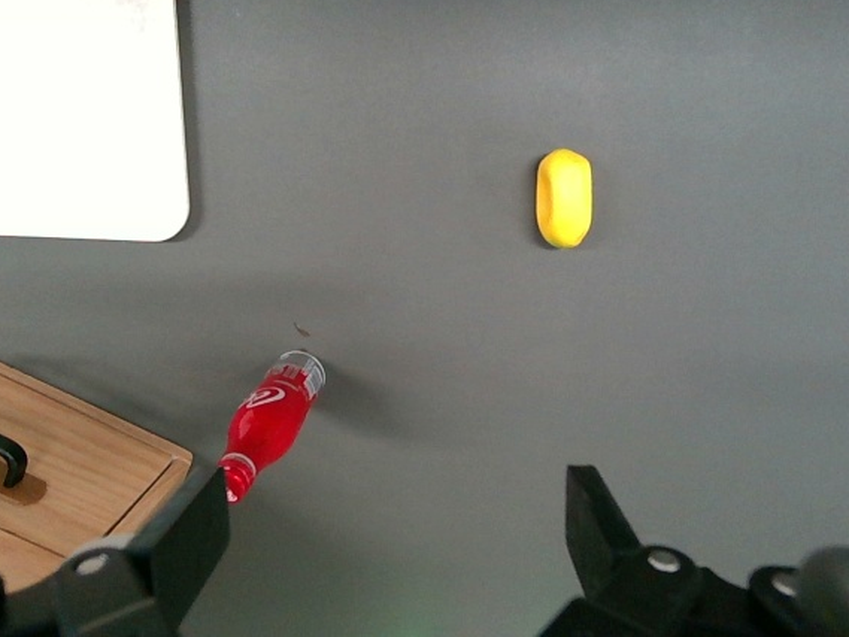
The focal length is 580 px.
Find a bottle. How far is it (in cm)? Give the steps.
Pixel: (267, 419)
Edges: (240, 406), (291, 444)
Apparent size = √((291 − 240)² + (444 − 406)²) = 64 px
True size ≈ 5.0 cm
Distance from the camera = focal length × true size / apparent size = 580 × 5.0 / 64 = 45.3 cm
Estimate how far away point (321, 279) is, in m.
0.537
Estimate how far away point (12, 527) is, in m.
0.420
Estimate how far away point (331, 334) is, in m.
0.550
